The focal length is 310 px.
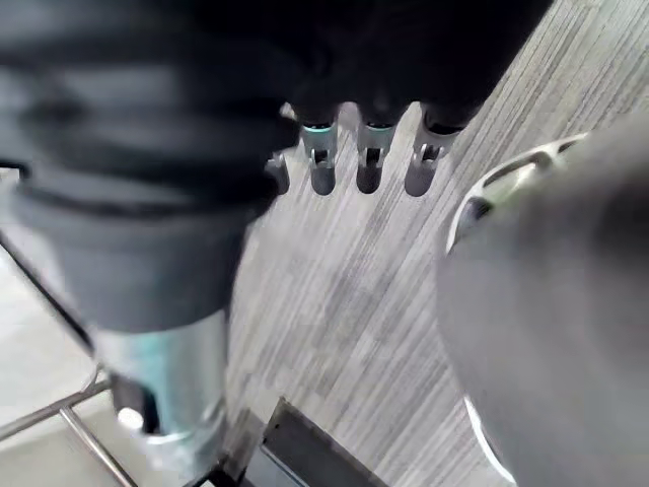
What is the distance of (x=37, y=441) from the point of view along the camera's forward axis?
0.70 metres

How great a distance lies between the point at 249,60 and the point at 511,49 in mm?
59

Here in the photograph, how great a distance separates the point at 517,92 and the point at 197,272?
1.980 feet

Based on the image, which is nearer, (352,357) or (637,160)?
(637,160)

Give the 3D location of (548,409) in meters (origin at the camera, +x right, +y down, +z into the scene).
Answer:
(0.100, 0.067, 0.132)

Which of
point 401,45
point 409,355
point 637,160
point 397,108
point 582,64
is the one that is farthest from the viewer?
point 409,355

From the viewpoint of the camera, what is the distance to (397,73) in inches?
2.62

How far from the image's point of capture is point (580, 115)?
1.493 feet

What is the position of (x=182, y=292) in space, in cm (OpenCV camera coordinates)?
(-2.7, 0.8, 6.1)

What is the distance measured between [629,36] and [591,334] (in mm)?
564

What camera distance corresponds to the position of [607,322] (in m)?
0.11

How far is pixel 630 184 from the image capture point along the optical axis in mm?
124

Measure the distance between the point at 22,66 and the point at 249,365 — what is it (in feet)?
2.84

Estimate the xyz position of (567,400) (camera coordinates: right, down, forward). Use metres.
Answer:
(0.102, 0.059, 0.123)

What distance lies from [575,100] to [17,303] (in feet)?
5.00

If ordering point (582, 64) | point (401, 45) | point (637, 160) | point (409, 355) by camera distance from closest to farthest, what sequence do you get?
point (401, 45)
point (637, 160)
point (582, 64)
point (409, 355)

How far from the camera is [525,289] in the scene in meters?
0.15

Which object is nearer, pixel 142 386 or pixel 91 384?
pixel 142 386

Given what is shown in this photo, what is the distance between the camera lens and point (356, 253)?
0.65 meters

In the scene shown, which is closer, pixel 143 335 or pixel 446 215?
pixel 143 335

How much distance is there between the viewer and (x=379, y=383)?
67.5 centimetres

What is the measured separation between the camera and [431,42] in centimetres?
6.0

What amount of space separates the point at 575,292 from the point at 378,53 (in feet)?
0.42
